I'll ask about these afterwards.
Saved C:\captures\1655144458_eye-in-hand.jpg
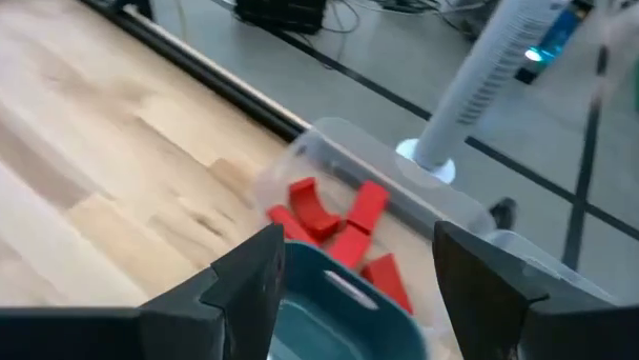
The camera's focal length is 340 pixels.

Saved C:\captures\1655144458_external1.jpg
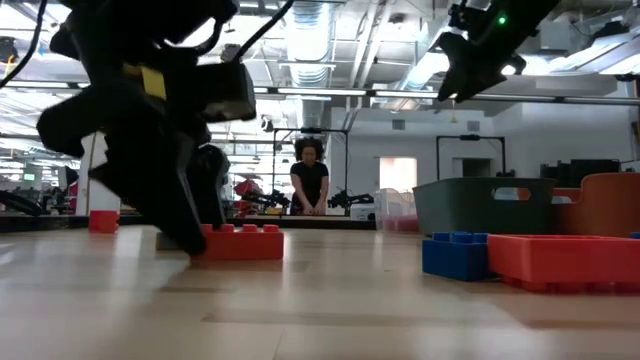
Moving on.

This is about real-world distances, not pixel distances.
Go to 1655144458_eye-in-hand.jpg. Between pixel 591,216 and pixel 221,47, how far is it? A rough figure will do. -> 2.2 m
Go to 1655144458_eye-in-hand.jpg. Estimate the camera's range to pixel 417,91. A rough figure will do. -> 2.1 m
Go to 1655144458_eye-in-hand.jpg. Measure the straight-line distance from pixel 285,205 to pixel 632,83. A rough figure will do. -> 3.4 m
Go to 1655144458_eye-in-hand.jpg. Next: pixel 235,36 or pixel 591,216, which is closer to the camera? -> Pixel 591,216
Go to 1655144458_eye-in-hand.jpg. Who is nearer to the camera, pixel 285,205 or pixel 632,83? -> Pixel 285,205
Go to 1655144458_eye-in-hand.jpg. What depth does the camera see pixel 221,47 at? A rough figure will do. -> 2.0 m
